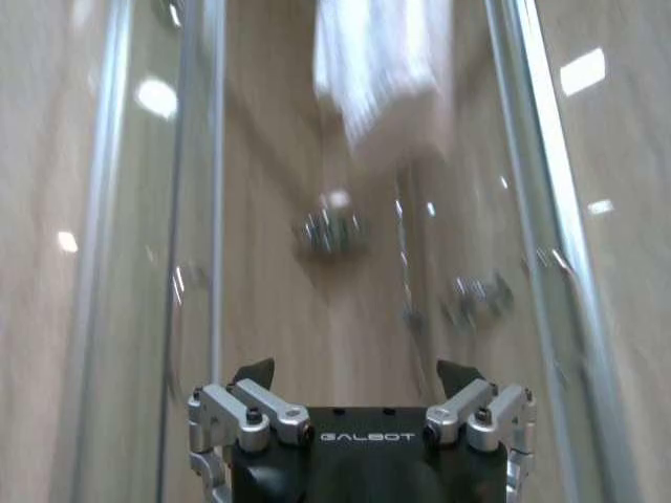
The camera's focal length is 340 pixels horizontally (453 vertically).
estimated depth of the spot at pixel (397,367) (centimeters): 105.8
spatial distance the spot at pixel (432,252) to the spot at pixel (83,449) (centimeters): 91.0
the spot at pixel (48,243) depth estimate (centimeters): 68.4
